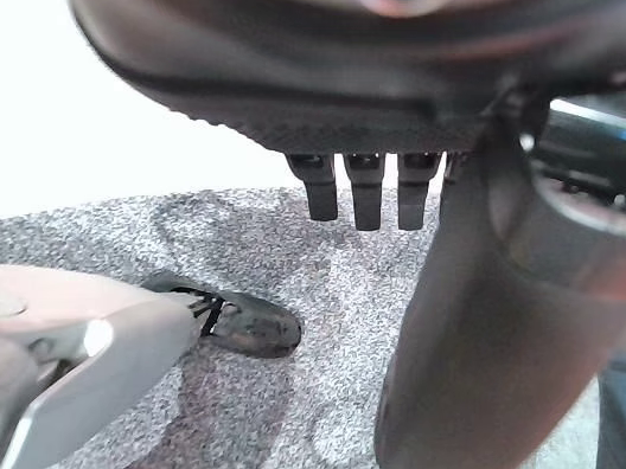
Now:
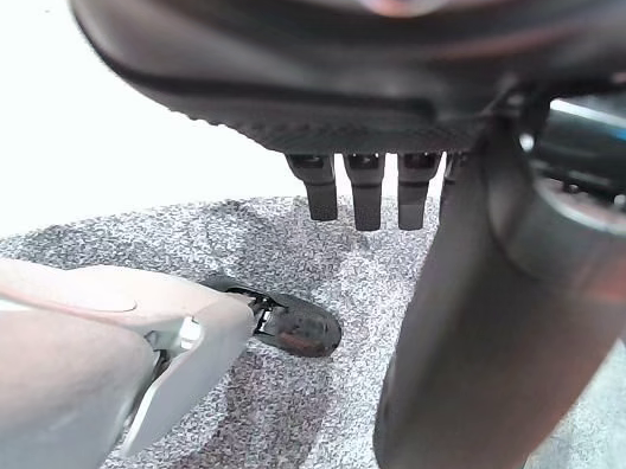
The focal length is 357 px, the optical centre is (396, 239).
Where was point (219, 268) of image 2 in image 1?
[165, 266]
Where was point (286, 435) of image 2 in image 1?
[243, 440]
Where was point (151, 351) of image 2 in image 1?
[34, 361]
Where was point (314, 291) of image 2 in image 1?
[272, 289]
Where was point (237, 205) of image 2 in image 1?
[184, 198]
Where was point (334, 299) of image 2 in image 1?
[294, 296]
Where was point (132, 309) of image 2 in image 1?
[16, 314]
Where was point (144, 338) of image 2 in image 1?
[25, 347]
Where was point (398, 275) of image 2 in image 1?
[362, 269]
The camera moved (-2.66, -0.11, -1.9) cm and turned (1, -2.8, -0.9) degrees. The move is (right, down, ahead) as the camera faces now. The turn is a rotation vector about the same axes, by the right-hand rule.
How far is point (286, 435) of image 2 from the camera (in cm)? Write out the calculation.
Match in image 1: (243, 440)
Lens distortion: small
Without the rotation = (243, 440) rotated by (-1, 2.8, 0.9) degrees = (259, 442)
Parallax in x = 259 - 286 = -27 px
Pixels from centre = 259 - 396 = -137 px
Depth = (focal length * move right - pixels from centre * move ahead) / parallax = (357 * (-2.66) - (-137) * (-1.9)) / (-27) = (-949.62 - 260.3) / (-27) = -1209.92 / (-27) = 44.8 cm
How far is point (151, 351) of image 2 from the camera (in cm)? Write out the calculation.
Match in image 1: (34, 361)
Lens distortion: small
Without the rotation = (34, 361) rotated by (-1, 2.8, 0.9) degrees = (64, 357)
Parallax in x = 64 - 151 = -87 px
Pixels from centre = 64 - 396 = -332 px
Depth = (focal length * move right - pixels from centre * move ahead) / parallax = (357 * (-2.66) - (-332) * (-1.9)) / (-87) = (-949.62 - 630.8) / (-87) = -1580.42 / (-87) = 18.2 cm
